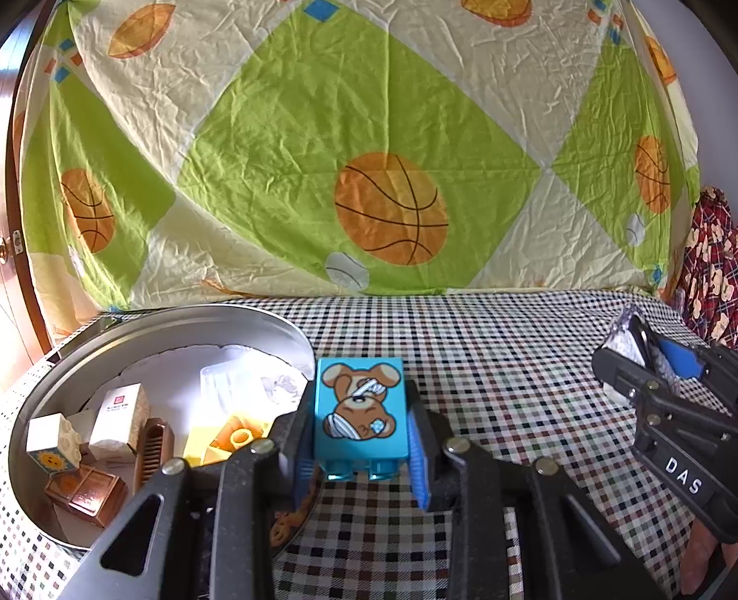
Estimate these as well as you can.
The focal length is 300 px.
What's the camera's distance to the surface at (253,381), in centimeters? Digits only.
22.5

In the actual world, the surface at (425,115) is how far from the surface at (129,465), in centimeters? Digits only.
47.8

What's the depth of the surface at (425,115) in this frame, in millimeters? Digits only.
329

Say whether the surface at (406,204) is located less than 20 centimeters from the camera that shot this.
no

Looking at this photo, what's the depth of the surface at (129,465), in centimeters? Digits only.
14.1

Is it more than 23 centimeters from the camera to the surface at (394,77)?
yes

